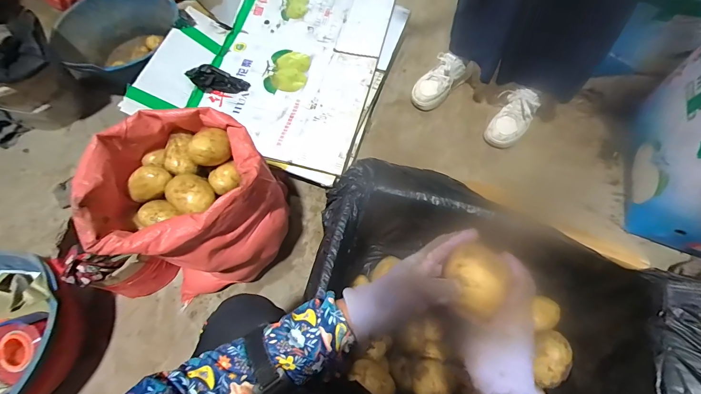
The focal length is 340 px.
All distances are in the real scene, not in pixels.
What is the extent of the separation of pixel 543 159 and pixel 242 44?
3.269ft

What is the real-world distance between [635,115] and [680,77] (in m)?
0.131

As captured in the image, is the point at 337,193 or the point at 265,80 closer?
the point at 337,193

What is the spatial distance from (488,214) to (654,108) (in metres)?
0.741

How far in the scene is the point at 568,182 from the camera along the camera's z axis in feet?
2.958

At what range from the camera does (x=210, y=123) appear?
0.667 meters

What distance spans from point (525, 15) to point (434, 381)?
78.7 centimetres

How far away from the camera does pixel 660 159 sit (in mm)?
795

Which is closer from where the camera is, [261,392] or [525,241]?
[261,392]

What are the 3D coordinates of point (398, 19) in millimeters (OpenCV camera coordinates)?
(162, -599, 1134)

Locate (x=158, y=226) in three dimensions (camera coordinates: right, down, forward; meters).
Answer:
(-0.329, 0.051, 0.577)

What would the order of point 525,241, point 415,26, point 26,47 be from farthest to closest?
point 415,26 → point 26,47 → point 525,241

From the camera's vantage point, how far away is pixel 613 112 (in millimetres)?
1011

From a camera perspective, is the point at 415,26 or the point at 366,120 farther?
the point at 415,26

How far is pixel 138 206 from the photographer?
65.9 cm

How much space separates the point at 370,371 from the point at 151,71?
40.37 inches

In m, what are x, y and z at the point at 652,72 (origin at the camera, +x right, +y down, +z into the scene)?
(0.912, -0.377, 1.015)

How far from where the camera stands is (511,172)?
3.136 feet

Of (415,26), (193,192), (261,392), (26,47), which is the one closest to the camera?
(261,392)

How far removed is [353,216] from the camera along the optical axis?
55.1 centimetres

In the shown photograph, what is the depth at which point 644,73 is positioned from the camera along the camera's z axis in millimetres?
1032

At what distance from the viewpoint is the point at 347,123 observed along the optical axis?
3.193 feet

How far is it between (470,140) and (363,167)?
569mm
